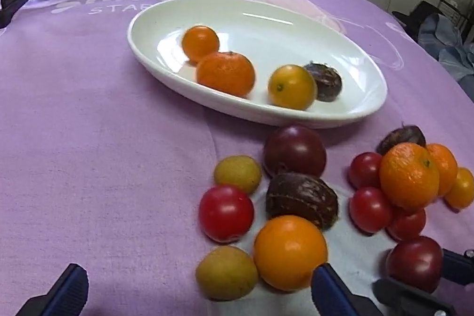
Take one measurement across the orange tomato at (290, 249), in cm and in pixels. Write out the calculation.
Real size ~ 3.5 cm
Endpoints: (266, 281), (311, 222)
Size in pixels = sqrt((311 - 266)**2 + (281 - 222)**2) = 74 px
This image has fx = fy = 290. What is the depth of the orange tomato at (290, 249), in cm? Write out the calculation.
Distance = focal length * real size / size in pixels = 290 * 3.5 / 74 = 13.7 cm
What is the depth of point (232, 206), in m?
0.14
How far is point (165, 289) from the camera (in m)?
0.14
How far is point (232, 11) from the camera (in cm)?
31.6
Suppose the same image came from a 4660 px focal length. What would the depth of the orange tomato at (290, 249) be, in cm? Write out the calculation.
Distance = focal length * real size / size in pixels = 4660 * 3.5 / 74 = 220.4 cm
